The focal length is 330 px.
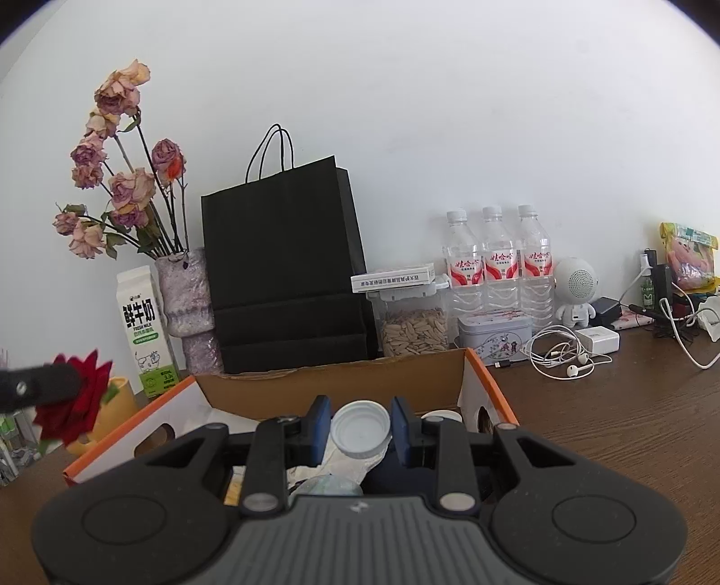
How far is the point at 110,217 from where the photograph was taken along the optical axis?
48.9 centimetres

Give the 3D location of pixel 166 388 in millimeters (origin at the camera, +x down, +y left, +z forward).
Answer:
(116, 355, 531)

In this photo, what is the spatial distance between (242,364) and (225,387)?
17.1cm

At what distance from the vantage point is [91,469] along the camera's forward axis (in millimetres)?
190

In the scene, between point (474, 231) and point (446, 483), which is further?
point (474, 231)

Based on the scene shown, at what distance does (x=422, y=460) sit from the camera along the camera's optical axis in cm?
9.0

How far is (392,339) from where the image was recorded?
1.574ft

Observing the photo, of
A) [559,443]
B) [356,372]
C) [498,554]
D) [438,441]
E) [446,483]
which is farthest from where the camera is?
[356,372]

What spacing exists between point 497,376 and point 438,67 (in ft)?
1.788

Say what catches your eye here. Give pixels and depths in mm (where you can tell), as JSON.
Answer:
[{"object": "tin", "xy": [492, 335], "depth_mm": 441}, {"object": "seed jar", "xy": [414, 330], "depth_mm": 471}, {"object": "round white lid", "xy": [360, 429]}, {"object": "orange-edged box", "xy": [488, 378], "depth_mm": 250}]

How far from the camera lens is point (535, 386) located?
1.185 ft

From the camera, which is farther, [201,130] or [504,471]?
[201,130]

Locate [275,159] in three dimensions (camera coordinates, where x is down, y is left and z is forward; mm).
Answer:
(-304, 158, 550)

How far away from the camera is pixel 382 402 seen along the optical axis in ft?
1.153

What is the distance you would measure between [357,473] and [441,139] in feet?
1.764

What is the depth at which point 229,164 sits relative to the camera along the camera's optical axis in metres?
0.571

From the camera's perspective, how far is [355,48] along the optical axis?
47.9 centimetres

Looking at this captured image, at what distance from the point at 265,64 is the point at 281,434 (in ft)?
2.373
